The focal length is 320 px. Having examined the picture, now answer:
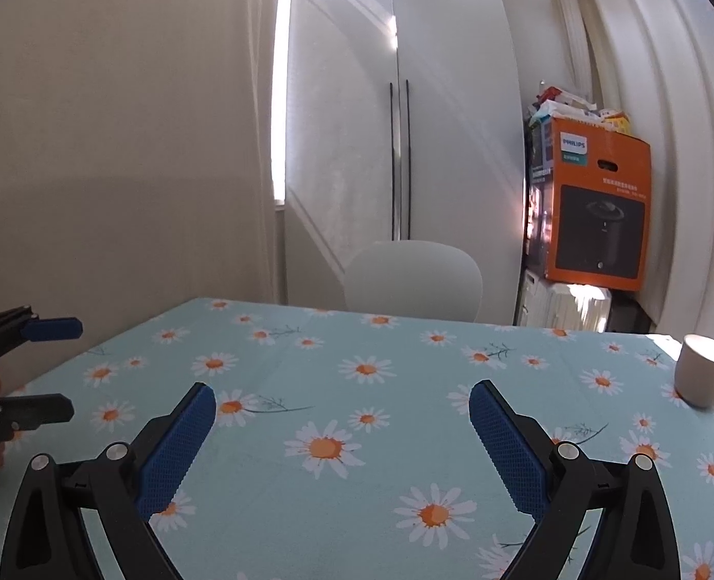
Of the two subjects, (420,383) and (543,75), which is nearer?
(420,383)

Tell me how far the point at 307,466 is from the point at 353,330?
265mm

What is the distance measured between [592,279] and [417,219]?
0.684 meters

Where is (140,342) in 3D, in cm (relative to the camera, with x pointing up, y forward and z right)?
(-7.7, 39.0, -32.3)

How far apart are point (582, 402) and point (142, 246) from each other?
2.206ft

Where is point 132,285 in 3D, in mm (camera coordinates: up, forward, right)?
(10, 441, -379)

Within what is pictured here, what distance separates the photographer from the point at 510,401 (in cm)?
28.3

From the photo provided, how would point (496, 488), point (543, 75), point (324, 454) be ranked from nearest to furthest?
point (496, 488), point (324, 454), point (543, 75)

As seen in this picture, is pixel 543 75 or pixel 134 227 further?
pixel 543 75

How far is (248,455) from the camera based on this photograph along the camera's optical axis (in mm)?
215

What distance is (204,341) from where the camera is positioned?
1.349 feet

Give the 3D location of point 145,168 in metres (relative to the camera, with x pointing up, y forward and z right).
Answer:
(0.217, 0.437, -0.368)

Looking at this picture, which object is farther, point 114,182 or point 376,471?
point 114,182

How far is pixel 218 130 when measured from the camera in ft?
2.091

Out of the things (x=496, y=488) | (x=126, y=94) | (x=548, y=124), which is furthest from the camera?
(x=548, y=124)

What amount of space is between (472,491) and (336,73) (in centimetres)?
139.5

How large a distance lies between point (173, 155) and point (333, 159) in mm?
793

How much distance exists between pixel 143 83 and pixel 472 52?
1.165 m

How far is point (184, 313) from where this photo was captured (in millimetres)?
514

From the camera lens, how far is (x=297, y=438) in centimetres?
24.0

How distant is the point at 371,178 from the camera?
1.187 metres

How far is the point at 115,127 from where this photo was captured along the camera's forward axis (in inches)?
13.94

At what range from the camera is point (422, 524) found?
0.518 ft
